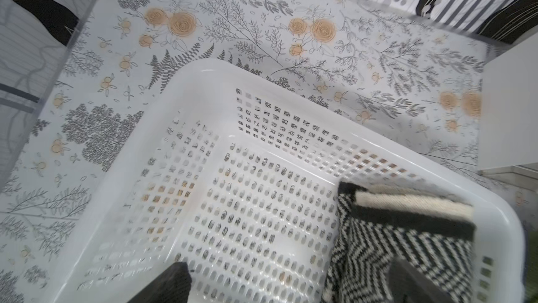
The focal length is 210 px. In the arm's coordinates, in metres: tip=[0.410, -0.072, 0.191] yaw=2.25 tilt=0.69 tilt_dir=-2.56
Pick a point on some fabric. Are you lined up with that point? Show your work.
Fabric: pixel (384, 231)
Where the gripper would land if it went straight down: (274, 223)
Offset right in the image ≈ 0.106 m
Offset up in the image ≈ -0.001 m
Image right, in the arm's axes = (cos(yaw), sin(yaw)) = (cos(2.25), sin(2.25)) = (-0.628, 0.778)
Image up, in the arm's axes = (-sin(yaw), cos(yaw)) = (-0.778, -0.628)
Move = offset right * image right + offset up * image up = 0.106 * (-0.628, 0.778) + (-0.001) * (-0.778, -0.628) = (-0.066, 0.083) m
New position = tip + move = (0.410, -0.072) + (-0.066, 0.083) = (0.344, 0.011) m
Length of the move = sqrt((-0.066)^2 + 0.083^2) = 0.106 m
Lined up (within 0.02 m)? 0.106 >= 0.02, so no
